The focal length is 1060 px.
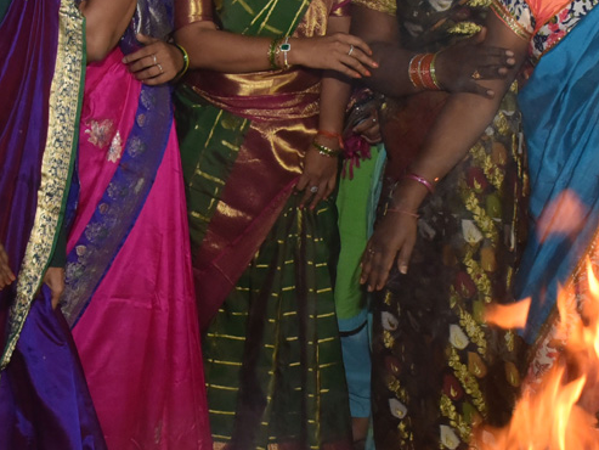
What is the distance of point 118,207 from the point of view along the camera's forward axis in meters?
3.41

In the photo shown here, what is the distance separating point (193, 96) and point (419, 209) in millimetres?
885

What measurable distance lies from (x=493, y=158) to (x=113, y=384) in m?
1.43

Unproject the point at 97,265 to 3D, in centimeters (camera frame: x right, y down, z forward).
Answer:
(-63, 13, 341)

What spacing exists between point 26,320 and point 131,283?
558mm

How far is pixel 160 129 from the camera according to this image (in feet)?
11.4

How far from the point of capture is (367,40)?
3.58m

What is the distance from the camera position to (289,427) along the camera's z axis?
377 centimetres

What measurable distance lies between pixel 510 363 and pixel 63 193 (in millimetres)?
1496

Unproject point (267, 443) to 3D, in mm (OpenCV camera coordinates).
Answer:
(-107, 766, 3751)

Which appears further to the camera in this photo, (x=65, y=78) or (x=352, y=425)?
(x=352, y=425)

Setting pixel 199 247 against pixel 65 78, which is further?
pixel 199 247

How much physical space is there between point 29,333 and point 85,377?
351 millimetres

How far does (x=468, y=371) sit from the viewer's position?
11.5 feet

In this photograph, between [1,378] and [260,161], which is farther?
[260,161]

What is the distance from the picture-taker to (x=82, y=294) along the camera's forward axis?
3401 mm

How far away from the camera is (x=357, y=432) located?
13.6 ft

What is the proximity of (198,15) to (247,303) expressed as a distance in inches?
39.3

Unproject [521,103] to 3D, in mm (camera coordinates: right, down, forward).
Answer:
(701, -381, 3306)

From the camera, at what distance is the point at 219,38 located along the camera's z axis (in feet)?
11.7

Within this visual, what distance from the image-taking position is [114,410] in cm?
352
